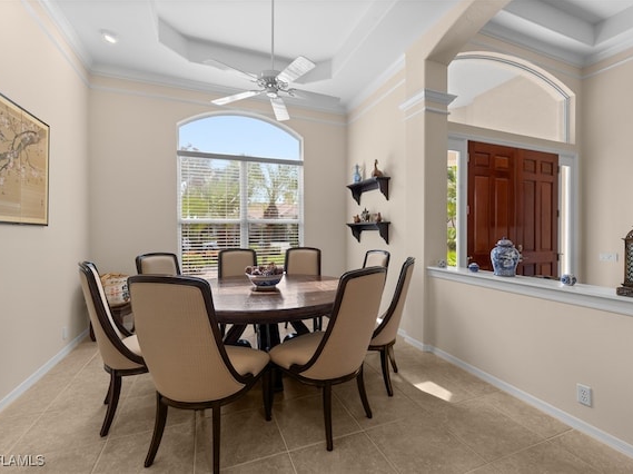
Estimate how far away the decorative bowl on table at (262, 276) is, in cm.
241.4
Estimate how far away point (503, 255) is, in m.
2.443
